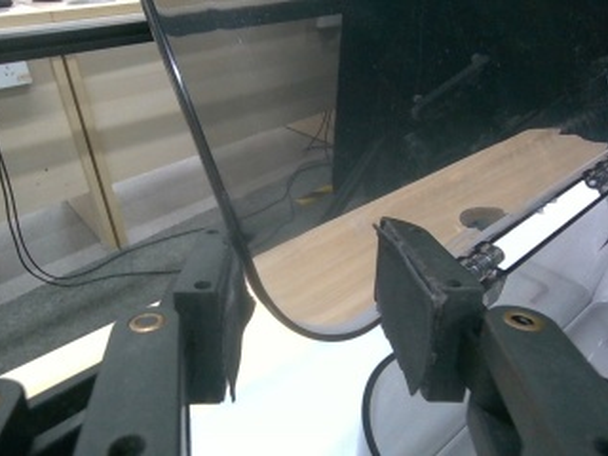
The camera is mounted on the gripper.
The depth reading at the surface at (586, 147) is 20 centimeters.
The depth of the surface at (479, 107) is 18 centimeters.
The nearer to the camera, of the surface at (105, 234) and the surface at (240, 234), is the surface at (240, 234).
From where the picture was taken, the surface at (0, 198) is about 102 centimeters away.
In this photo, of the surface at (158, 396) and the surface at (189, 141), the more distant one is the surface at (189, 141).
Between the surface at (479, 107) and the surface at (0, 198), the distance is 122 centimeters.
